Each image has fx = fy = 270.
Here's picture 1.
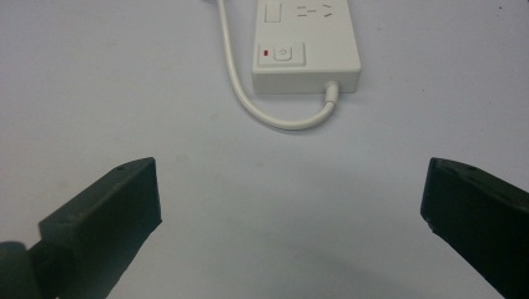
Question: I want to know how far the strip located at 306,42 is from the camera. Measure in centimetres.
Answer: 22.3 cm

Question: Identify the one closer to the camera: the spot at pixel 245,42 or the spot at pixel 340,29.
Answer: The spot at pixel 340,29

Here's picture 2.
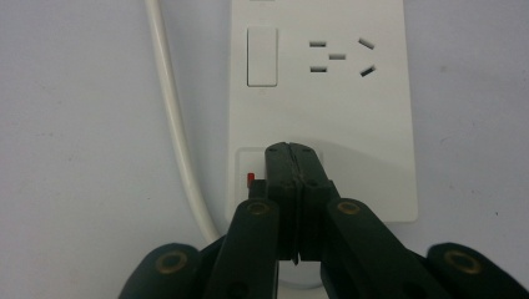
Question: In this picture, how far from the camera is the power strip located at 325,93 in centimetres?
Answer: 12.3 cm

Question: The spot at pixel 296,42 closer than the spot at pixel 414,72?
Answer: Yes

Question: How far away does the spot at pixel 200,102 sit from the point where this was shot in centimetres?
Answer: 14.7 cm

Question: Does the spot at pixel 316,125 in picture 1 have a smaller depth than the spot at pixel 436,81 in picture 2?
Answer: No

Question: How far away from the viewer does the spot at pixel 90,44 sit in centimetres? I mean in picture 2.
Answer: 15.1 cm

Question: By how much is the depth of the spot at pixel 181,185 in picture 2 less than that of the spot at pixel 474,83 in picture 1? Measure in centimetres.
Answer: 8.2 cm

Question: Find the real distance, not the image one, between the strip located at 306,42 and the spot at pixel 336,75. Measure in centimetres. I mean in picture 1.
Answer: 3.9 cm

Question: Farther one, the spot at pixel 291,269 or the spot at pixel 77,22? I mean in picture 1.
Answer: The spot at pixel 77,22

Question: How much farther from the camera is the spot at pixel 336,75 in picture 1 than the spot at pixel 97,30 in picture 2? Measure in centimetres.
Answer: 5.7 cm

